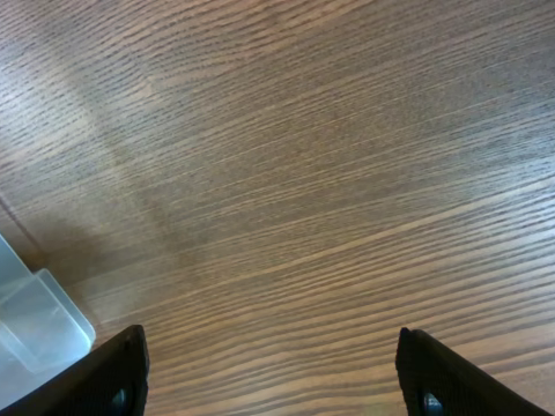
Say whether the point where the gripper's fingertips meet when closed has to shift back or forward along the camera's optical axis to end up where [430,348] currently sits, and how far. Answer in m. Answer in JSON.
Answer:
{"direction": "back", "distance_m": 0.017}

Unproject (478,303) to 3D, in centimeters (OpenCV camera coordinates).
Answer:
(13.0, 6.2, 24.0)

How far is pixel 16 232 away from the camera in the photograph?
247 millimetres

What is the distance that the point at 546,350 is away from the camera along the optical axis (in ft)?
0.827

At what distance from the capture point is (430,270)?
0.765ft

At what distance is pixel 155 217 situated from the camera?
9.18 inches

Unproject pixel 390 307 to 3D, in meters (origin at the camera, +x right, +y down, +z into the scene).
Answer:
(0.075, 0.066, 0.247)

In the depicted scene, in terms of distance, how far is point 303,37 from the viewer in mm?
183

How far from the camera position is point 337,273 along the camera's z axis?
0.239 meters

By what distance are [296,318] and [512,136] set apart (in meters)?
0.171

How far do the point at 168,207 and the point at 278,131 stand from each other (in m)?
0.083

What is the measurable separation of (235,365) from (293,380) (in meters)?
0.045

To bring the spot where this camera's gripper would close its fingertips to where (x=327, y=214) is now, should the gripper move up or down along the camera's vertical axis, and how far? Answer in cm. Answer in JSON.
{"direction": "up", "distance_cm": 3.1}

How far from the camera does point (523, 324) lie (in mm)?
244

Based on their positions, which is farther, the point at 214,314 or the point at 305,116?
the point at 214,314

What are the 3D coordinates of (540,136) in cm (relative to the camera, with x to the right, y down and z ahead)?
(13.8, -3.7, 19.3)

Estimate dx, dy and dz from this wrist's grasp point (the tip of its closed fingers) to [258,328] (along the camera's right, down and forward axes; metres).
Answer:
(-0.014, 0.051, 0.170)

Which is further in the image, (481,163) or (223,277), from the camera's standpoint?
(223,277)

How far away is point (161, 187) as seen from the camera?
0.224m

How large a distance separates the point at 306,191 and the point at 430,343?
0.144 metres

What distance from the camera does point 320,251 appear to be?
0.766 feet

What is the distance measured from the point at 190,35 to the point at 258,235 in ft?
0.384

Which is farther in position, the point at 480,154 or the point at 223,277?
the point at 223,277

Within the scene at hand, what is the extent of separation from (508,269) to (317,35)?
180mm

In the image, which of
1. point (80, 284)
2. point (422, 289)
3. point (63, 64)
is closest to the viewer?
point (63, 64)

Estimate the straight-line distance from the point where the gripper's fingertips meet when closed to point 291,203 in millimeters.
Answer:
132

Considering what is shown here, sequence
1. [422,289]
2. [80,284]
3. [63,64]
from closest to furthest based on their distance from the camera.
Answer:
[63,64], [422,289], [80,284]
